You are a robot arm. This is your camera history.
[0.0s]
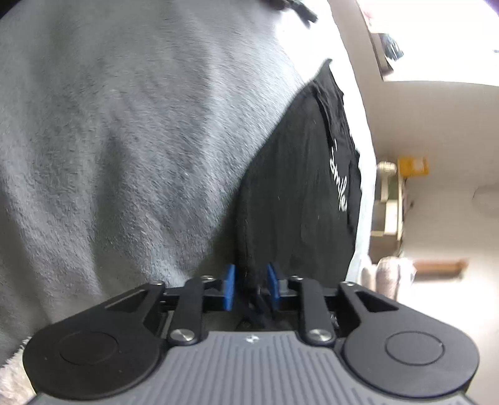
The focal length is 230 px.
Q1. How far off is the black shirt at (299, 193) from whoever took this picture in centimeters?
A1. 31.9 cm

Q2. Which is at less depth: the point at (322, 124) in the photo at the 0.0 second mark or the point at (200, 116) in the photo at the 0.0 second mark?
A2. the point at (200, 116) in the photo at the 0.0 second mark

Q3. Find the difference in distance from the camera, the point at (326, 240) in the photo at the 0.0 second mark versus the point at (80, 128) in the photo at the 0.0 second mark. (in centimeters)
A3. 32.3 cm

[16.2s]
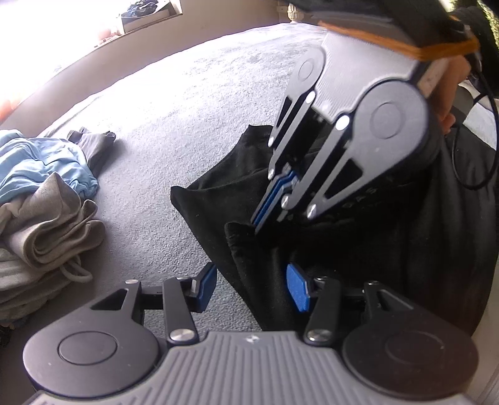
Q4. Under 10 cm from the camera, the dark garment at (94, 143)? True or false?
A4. false

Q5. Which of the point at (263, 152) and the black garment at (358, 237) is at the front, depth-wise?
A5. the black garment at (358, 237)

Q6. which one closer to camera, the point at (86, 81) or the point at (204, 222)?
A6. the point at (204, 222)

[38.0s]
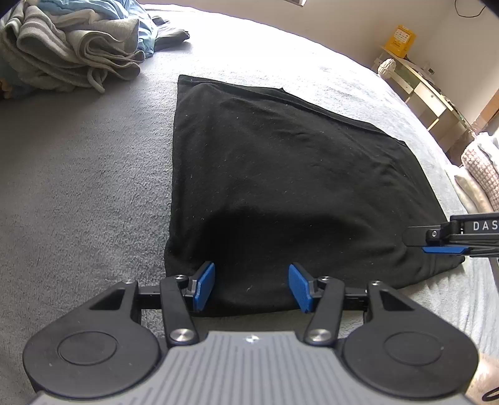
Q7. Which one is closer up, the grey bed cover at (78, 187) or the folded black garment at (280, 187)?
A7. the grey bed cover

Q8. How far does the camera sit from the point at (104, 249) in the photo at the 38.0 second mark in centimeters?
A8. 13.4 cm

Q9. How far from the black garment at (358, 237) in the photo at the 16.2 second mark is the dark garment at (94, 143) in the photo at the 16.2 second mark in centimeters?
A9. 40.4 cm

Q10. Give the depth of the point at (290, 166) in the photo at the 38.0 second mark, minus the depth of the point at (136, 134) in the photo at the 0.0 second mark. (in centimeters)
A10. 9.2 cm

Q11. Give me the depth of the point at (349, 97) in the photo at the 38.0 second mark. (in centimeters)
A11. 45.0 cm

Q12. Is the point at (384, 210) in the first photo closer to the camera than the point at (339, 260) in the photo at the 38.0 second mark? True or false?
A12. false

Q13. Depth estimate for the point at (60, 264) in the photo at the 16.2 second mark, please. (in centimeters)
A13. 17.0 cm

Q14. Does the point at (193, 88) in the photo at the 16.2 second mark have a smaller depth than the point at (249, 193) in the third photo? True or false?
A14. false

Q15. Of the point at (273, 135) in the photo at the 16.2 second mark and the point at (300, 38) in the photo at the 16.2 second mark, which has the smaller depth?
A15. the point at (273, 135) in the photo at the 16.2 second mark

